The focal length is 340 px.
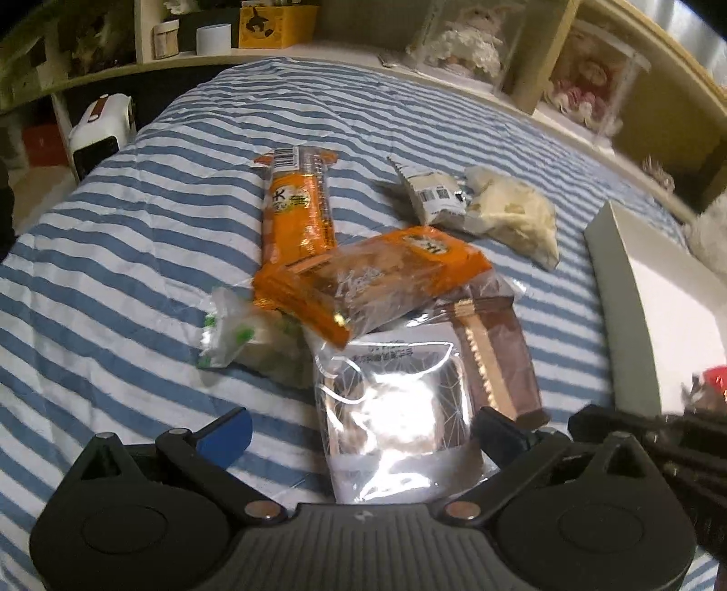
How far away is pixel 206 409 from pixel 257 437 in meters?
0.03

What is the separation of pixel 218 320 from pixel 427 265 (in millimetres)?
105

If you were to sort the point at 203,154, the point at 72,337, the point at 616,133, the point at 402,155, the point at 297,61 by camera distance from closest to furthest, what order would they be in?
the point at 72,337 → the point at 203,154 → the point at 402,155 → the point at 297,61 → the point at 616,133

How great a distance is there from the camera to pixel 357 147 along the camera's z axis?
0.866 ft

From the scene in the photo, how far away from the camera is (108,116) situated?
0.32 meters

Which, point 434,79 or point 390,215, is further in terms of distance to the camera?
point 434,79

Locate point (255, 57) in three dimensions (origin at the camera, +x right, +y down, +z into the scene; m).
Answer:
(-0.175, -0.451, 0.400)

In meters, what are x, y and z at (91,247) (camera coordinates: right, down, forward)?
(-0.170, -0.054, 0.158)

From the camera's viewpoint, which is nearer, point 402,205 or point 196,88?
point 402,205

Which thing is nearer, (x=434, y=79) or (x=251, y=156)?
(x=251, y=156)

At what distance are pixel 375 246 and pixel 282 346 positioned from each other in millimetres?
69

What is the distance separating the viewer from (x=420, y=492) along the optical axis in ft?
0.41

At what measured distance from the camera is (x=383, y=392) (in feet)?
0.47

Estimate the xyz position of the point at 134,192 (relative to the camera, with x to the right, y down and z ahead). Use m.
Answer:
(-0.167, -0.102, 0.192)

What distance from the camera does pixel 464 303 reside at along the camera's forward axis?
187 millimetres

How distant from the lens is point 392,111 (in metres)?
0.32

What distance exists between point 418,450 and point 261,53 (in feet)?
2.01

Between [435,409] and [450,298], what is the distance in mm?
69

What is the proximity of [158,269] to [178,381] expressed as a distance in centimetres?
7.0

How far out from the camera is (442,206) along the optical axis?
22.3cm

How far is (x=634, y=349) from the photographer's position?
7.75 inches

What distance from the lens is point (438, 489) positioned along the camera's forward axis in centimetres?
12.5

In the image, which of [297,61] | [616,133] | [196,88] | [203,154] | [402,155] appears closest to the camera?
[203,154]
